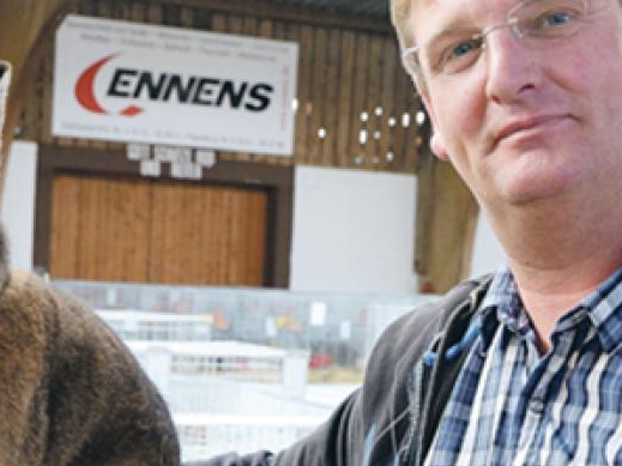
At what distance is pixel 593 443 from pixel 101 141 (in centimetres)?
967

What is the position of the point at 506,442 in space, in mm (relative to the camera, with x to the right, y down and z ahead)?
(188, 202, 1163)

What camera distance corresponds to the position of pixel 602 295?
1.10m

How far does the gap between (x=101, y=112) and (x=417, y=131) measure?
10.8 feet

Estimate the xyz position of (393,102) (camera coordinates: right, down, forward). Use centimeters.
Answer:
(80, -128, 1179)

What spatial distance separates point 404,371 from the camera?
1.32 metres

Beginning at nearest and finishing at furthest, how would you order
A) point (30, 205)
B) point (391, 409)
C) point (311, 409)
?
1. point (391, 409)
2. point (311, 409)
3. point (30, 205)

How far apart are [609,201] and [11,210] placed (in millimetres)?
9501

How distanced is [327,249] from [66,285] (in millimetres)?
5835

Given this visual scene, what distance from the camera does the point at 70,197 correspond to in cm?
1059

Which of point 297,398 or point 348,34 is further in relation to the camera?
point 348,34

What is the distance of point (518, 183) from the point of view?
1.05 m

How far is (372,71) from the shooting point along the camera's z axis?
11.7 meters

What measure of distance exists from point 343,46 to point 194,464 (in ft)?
33.9

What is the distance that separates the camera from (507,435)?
117 cm

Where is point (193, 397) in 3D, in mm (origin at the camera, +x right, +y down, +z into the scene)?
(-301, 421, 3059)

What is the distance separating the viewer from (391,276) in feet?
38.1

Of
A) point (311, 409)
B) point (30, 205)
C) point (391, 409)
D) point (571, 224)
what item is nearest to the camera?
point (571, 224)

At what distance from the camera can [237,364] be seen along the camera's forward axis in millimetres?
3447

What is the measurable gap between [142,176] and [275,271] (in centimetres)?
159

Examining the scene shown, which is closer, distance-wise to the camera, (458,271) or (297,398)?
(297,398)

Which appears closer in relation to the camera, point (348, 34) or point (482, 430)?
point (482, 430)

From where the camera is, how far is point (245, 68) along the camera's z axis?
10851mm
